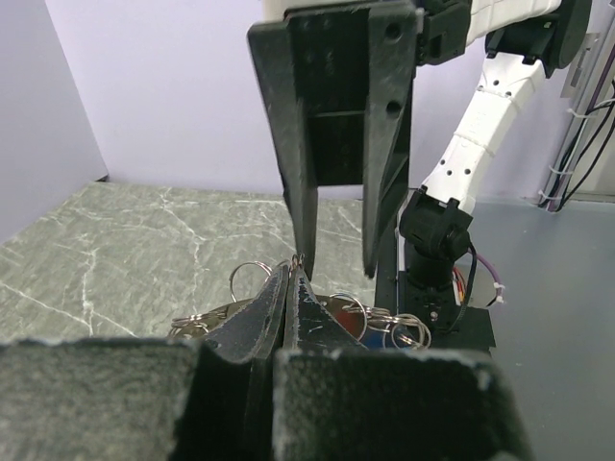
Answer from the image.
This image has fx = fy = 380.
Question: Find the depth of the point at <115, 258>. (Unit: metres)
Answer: 0.662 metres

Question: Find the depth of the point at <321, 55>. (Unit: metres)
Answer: 0.184 metres

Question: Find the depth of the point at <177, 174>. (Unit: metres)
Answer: 0.909 metres

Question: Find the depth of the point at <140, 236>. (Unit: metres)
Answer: 0.714 metres

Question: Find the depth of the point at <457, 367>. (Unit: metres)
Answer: 0.033 metres

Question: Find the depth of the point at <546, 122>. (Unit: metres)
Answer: 0.686 metres

